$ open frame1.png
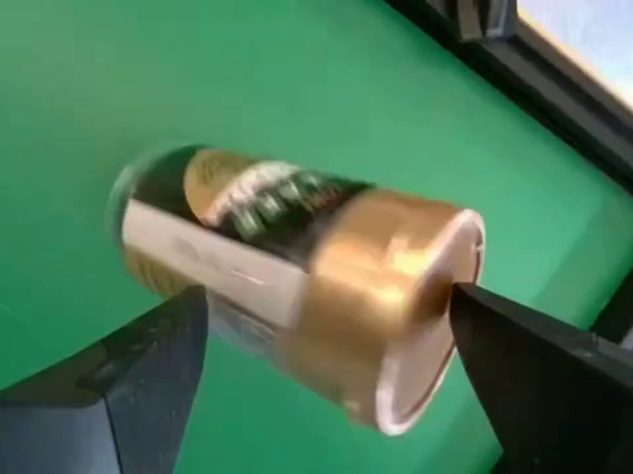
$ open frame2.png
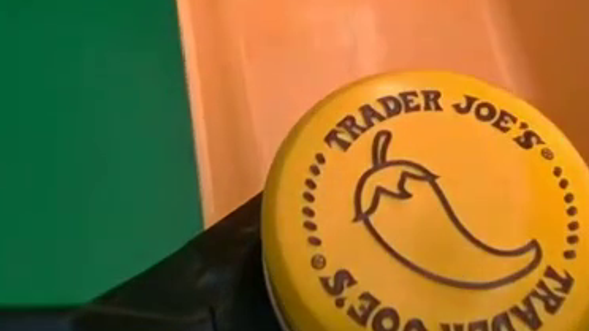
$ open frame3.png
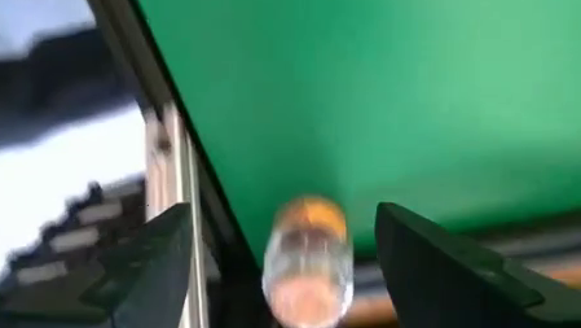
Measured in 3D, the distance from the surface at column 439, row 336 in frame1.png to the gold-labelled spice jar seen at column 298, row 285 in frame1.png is 4 centimetres.
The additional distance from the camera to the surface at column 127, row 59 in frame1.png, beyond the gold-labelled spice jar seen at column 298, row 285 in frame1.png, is 8 centimetres.
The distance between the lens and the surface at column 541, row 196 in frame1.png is 22 centimetres.
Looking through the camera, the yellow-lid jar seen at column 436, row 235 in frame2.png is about 8 centimetres away.
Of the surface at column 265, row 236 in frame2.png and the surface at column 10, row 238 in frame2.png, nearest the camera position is the surface at column 265, row 236 in frame2.png.
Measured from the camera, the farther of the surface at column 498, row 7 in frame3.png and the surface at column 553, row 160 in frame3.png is the surface at column 553, row 160 in frame3.png.
